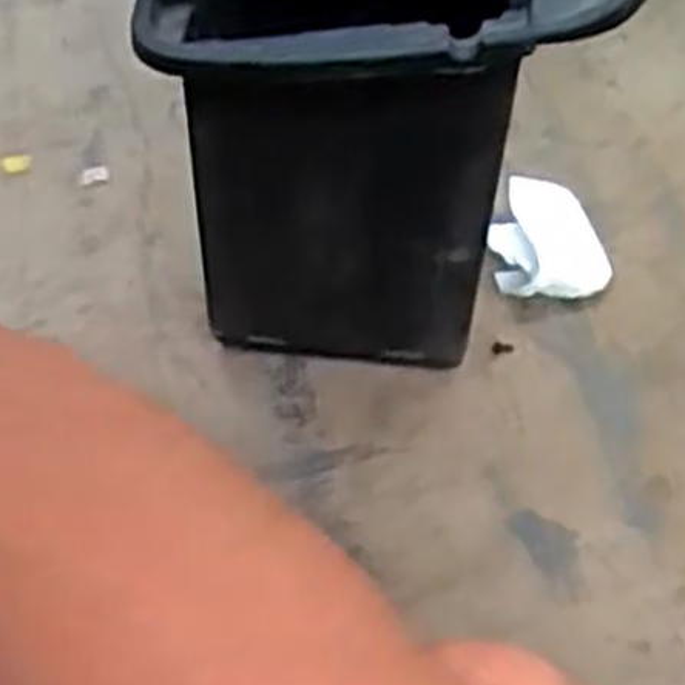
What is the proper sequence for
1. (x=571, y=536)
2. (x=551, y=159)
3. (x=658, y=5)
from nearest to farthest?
1. (x=571, y=536)
2. (x=551, y=159)
3. (x=658, y=5)

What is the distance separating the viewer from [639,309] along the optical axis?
954 mm

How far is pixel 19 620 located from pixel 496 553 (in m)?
0.603

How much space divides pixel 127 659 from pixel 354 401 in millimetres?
650

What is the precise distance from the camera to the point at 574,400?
0.914 meters

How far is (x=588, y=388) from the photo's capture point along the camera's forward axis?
36.37 inches

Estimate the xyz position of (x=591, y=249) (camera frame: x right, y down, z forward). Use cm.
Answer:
(19.8, -7.4, 97.2)

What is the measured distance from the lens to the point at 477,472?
868mm

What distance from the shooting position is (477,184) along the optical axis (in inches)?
29.23

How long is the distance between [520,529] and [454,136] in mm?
282

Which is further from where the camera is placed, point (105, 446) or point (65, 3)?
point (65, 3)

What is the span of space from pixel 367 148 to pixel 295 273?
0.139 metres

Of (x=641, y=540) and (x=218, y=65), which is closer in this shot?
(x=218, y=65)

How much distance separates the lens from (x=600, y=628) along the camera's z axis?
79.3 centimetres

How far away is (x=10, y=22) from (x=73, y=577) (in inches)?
38.91

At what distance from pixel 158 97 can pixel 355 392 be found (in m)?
0.363

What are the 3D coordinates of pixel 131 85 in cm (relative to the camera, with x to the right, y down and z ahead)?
(-19.4, -23.6, 112.7)

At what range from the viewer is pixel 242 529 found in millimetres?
268

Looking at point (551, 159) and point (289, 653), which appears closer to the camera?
point (289, 653)

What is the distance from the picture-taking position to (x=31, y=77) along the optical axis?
111.8 centimetres

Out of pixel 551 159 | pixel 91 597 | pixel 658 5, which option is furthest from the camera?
pixel 658 5

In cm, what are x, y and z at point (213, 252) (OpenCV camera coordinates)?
(-8.6, -6.0, 82.6)

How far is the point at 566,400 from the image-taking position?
91.3cm
